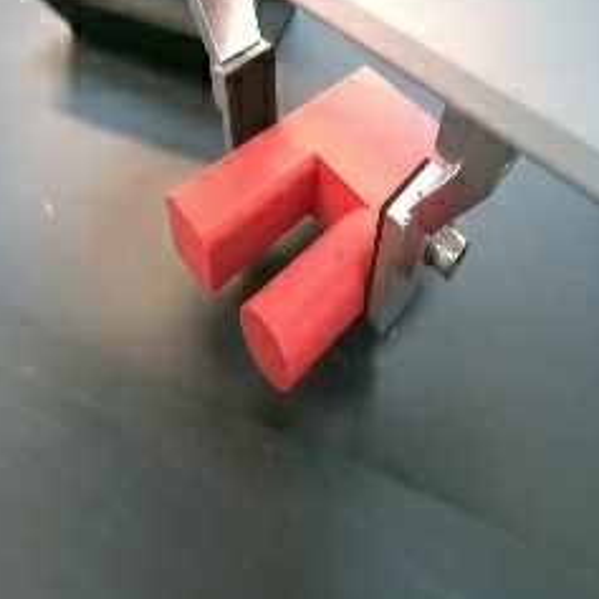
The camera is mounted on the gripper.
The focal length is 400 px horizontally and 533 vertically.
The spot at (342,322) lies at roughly 13 cm from the camera.
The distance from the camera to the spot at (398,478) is 13 cm.
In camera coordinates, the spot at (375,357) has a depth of 16 cm.
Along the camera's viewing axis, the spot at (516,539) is 12 cm out.
